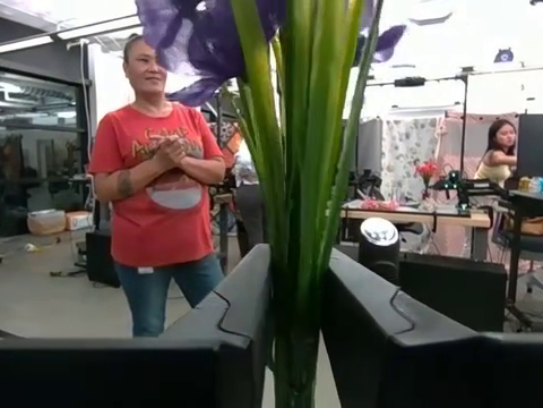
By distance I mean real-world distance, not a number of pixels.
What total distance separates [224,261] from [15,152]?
3108 mm

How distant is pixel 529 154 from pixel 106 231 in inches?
139.43

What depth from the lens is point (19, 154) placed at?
4.586 metres

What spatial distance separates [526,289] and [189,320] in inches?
148.10

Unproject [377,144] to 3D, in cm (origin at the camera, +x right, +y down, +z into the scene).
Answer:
(123.5, -69.7, 432.9)

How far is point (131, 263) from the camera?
1.363 meters

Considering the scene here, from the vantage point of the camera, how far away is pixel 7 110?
445.1 cm

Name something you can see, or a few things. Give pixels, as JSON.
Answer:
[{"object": "blossoms", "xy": [198, 33]}]

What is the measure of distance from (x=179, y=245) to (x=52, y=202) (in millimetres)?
4392

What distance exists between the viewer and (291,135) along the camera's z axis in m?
0.089

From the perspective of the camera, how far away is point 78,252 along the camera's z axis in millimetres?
4276

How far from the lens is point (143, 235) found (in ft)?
4.399

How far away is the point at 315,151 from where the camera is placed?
86mm

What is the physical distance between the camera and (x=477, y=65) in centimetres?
412.3

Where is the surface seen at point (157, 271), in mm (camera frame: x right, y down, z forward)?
(-431, 254, 1388)

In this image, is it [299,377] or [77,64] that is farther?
[77,64]

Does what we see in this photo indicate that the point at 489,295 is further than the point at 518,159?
No
